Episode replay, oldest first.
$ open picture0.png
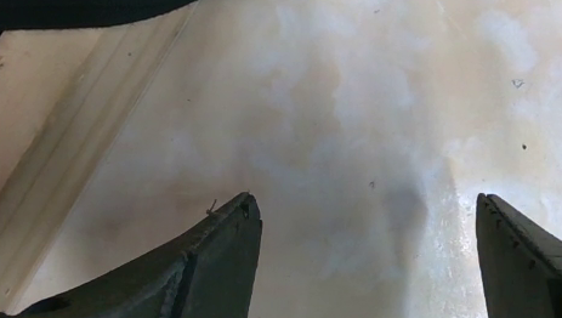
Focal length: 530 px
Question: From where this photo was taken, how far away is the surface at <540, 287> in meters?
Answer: 0.088m.

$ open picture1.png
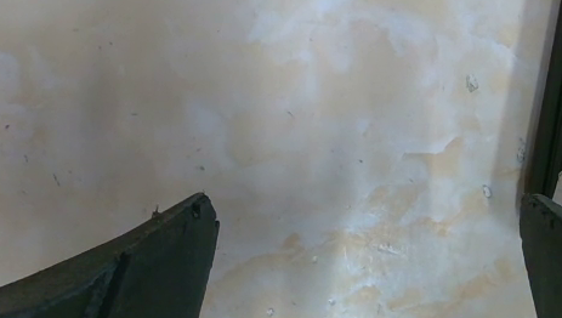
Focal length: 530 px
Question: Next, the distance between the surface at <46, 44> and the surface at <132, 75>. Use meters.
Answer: 0.028m.

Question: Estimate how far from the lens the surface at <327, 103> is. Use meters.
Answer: 0.202m.

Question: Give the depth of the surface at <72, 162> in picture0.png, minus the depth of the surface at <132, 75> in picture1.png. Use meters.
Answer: -0.052m.

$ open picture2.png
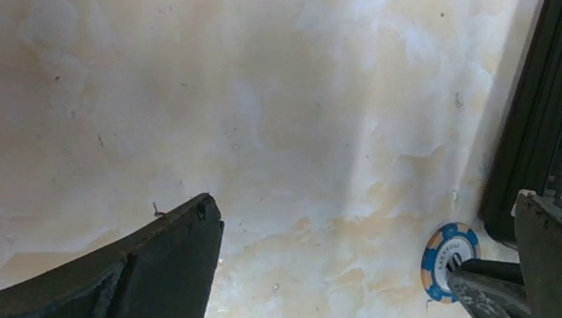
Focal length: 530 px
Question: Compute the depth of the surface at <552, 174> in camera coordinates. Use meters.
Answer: 0.239m.

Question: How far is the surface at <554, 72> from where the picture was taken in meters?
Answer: 0.246m.

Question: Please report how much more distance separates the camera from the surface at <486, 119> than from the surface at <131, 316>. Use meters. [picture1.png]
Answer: 0.114m.

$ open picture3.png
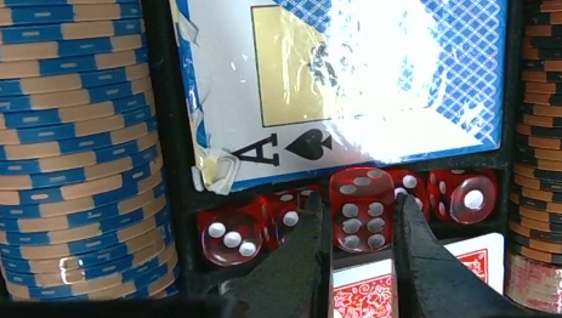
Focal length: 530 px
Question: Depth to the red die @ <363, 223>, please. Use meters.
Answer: 0.150m.

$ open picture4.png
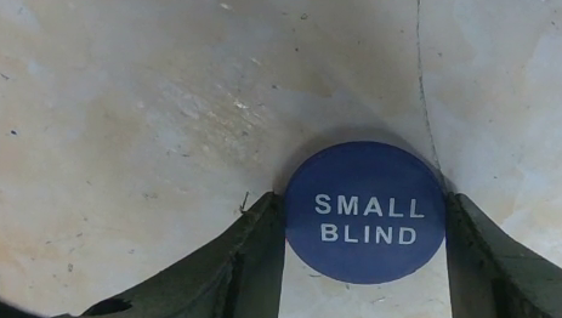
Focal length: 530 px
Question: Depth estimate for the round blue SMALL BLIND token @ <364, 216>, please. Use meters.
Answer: 0.144m.

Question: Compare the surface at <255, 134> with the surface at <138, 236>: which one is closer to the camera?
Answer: The surface at <255, 134>.

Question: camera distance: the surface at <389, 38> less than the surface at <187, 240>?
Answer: Yes.

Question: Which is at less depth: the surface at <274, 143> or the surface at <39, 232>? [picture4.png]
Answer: The surface at <274, 143>.

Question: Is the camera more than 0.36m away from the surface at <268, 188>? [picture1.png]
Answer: No.

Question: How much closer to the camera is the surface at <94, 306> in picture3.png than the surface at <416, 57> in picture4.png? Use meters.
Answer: 0.090m.

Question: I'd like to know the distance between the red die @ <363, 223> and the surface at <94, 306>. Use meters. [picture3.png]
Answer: 0.120m.

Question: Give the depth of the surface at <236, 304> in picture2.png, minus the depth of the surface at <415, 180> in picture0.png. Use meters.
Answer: 0.032m.

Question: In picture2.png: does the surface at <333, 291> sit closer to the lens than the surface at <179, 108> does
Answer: No.

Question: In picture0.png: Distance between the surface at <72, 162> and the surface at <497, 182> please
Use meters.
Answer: 0.128m.

